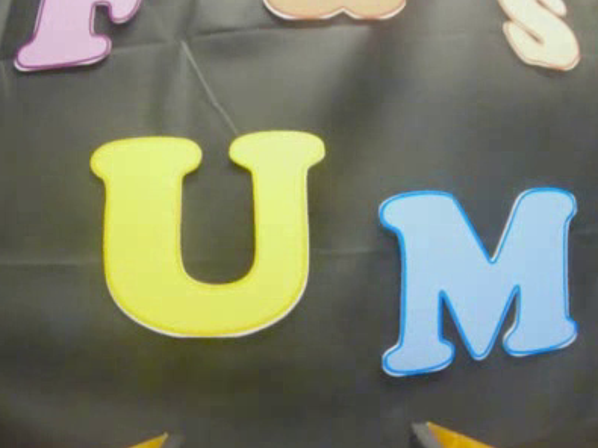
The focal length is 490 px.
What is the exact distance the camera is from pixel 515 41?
0.786 metres

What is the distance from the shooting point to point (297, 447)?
66.3 centimetres

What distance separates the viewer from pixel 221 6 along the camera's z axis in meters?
0.754

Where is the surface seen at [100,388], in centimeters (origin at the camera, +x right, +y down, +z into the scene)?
(-29.5, 28.1, 64.5)

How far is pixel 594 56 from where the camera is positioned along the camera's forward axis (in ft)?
2.626

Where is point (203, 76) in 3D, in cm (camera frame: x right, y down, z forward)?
(-15.3, -27.0, 73.7)

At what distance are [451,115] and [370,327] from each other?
40.9 cm

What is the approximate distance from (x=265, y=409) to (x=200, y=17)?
2.388 ft

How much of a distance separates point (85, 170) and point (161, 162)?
0.123 m

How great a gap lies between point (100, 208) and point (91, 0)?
0.446 meters

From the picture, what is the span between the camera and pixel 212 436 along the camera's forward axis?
65.2cm

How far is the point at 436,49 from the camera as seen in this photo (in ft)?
2.523

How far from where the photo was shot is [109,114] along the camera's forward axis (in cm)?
71.3

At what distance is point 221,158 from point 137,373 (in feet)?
1.271

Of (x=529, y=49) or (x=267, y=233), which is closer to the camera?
(x=267, y=233)

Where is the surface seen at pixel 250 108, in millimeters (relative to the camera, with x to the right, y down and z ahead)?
(-75, -205, 732)

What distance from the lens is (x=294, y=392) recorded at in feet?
2.208

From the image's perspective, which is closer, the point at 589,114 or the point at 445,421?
the point at 445,421

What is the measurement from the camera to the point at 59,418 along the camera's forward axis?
24.85 inches

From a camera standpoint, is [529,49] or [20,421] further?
[529,49]

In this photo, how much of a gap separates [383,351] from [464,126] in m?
0.430
